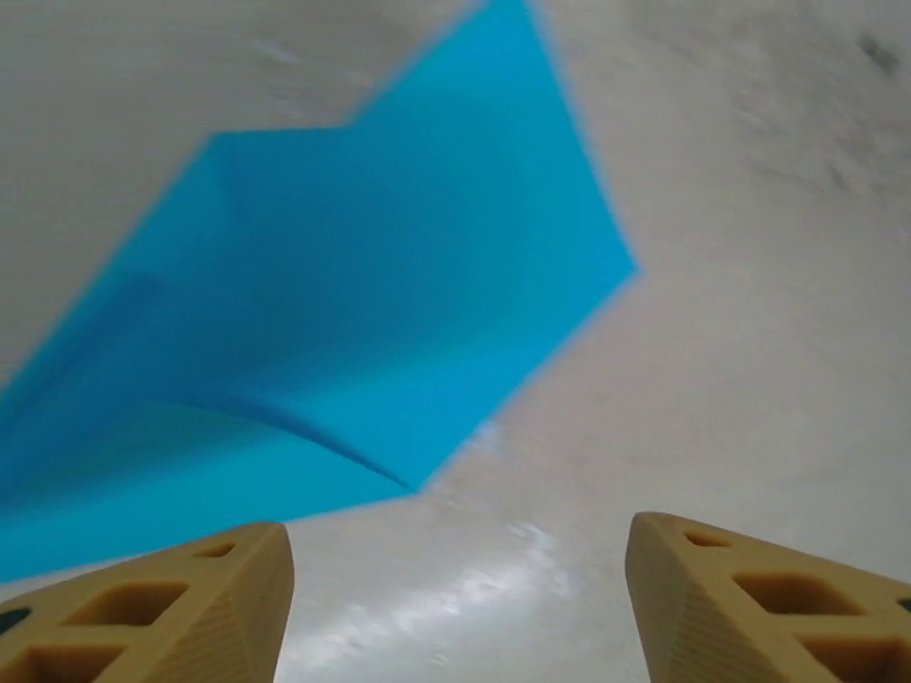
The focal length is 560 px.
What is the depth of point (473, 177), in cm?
18.3
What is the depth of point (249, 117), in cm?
15.4
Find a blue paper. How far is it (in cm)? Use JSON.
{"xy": [370, 313], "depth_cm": 16.8}
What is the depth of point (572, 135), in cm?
19.9
